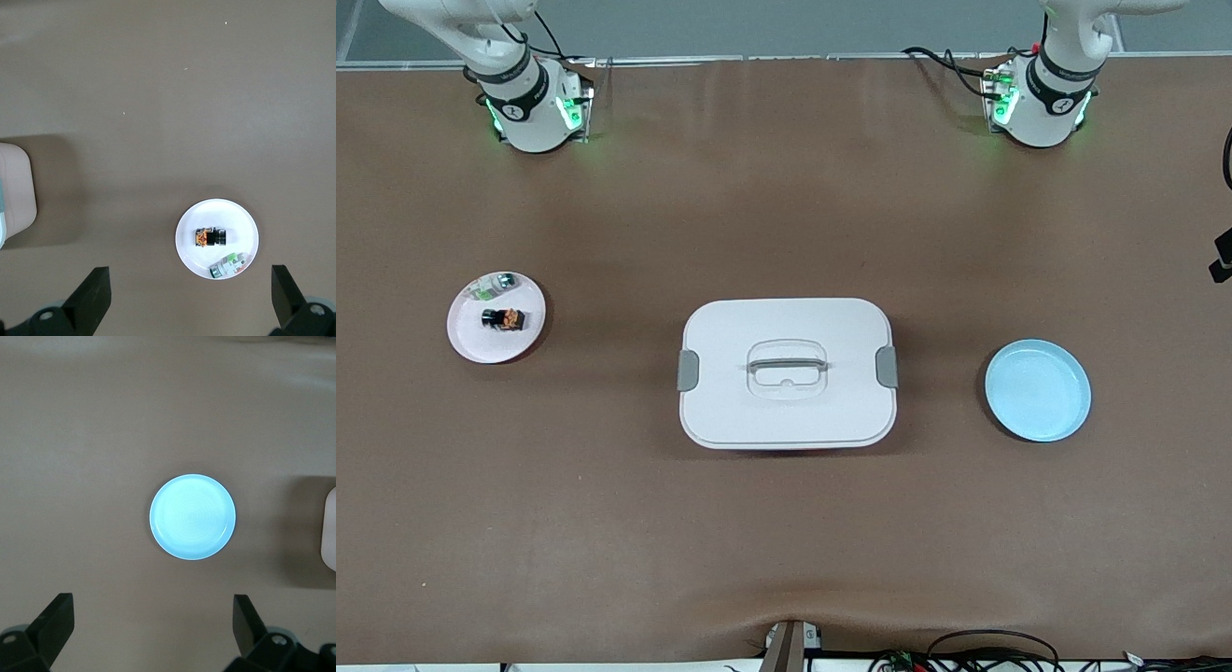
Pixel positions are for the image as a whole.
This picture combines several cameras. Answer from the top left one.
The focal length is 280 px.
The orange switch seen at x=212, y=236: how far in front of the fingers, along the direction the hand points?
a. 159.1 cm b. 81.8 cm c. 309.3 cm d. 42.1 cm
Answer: d.
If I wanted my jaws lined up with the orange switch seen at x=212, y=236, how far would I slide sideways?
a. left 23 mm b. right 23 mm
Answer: b.
